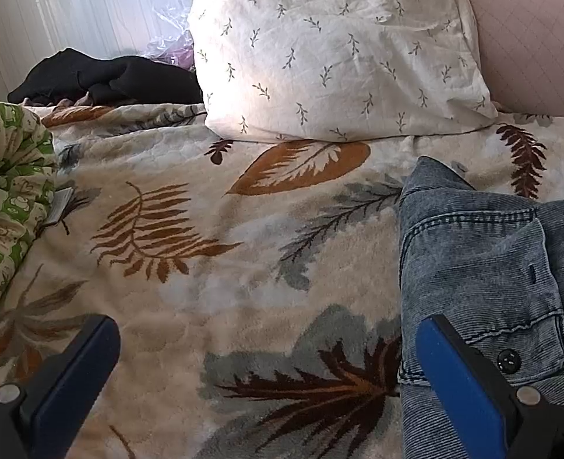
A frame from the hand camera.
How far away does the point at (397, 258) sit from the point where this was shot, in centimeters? 27.4
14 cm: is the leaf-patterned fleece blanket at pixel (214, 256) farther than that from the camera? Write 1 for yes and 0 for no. 1
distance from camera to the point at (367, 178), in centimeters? 35.5
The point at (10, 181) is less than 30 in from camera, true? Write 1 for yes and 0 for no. 1
